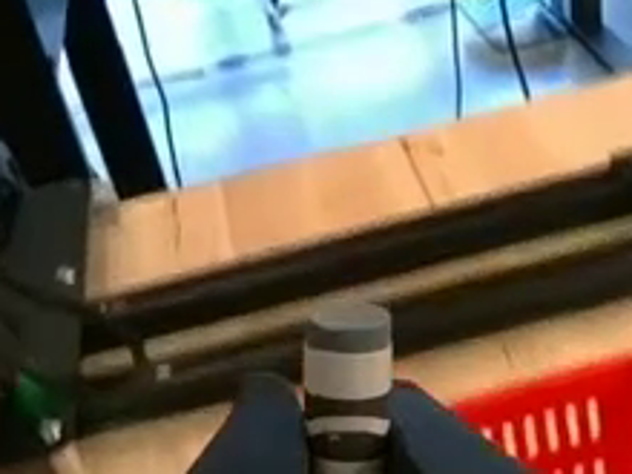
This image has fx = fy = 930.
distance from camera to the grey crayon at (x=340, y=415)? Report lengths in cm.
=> About 9.1 cm
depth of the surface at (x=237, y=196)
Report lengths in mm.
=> About 525 mm
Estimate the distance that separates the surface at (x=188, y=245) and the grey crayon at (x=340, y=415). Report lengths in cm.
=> About 40.7 cm
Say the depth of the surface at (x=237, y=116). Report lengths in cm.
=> About 244.0 cm
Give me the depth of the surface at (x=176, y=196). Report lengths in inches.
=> About 21.2 in
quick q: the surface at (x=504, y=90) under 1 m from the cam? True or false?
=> False
